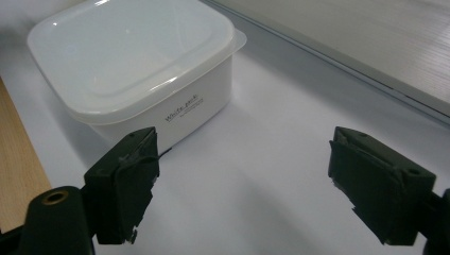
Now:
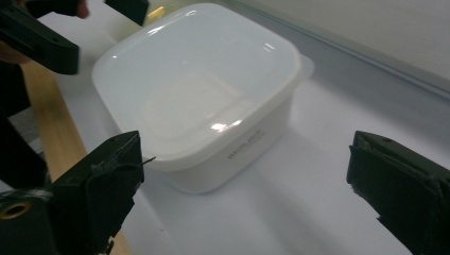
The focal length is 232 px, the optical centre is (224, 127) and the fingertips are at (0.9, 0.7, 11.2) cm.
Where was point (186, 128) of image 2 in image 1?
[121, 88]
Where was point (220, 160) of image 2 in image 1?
[156, 121]
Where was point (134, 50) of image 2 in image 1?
[77, 19]
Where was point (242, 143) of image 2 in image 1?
[179, 107]
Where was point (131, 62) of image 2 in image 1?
[73, 29]
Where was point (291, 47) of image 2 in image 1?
[226, 20]
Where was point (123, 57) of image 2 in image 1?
[65, 25]
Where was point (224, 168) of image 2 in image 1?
[163, 133]
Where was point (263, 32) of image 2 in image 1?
[201, 5]
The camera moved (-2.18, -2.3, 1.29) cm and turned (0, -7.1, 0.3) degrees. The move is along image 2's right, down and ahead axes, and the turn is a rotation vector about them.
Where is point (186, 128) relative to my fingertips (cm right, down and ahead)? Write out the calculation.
In image 1: (121, 88)
Lens distortion: small
With the camera's turn undone = (121, 88) rotated by (0, 7.1, -0.3) degrees = (154, 90)
Parallax in y = 90 - 128 = -38 px
Pixels from centre = 90 - 127 = -37 px
Depth = (focal length * move down - pixels from centre * move ahead) / parallax = (232 * (-2.3) - (-37) * 1.29) / (-38) = (-533.6 - (-47.73)) / (-38) = -485.87 / (-38) = 12.8 cm
Right of the camera = (x - centre x) * depth / focal length = (186 - 224) * 12.8 / 232 = -2.1 cm
Down from the camera = (y - centre y) * depth / focal length = (128 - 127) * 12.8 / 232 = 0.1 cm
From the fingertips = (right, down, depth) - fingertips = (-2.1, 0.1, 12.8) - (0.9, 0.7, 11.2) = (-3.0, -0.6, 1.6) cm
If I closed now, would that point be between the fingertips? no
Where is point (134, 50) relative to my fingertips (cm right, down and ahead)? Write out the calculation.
In image 1: (77, 19)
Lens distortion: small
With the camera's turn undone = (77, 19) rotated by (0, 7.1, -0.3) degrees = (114, 27)
Parallax in y = 27 - 50 = -23 px
Pixels from centre = 27 - 127 = -100 px
Depth = (focal length * move down - pixels from centre * move ahead) / parallax = (232 * (-2.3) - (-100) * 1.29) / (-23) = (-533.6 - (-129)) / (-23) = -404.6 / (-23) = 17.6 cm
Right of the camera = (x - centre x) * depth / focal length = (134 - 224) * 17.6 / 232 = -6.8 cm
Down from the camera = (y - centre y) * depth / focal length = (50 - 127) * 17.6 / 232 = -5.8 cm
From the fingertips = (right, down, depth) - fingertips = (-6.8, -5.8, 17.6) - (0.9, 0.7, 11.2) = (-7.7, -6.5, 6.4) cm
If I closed now, would that point be between the fingertips? no
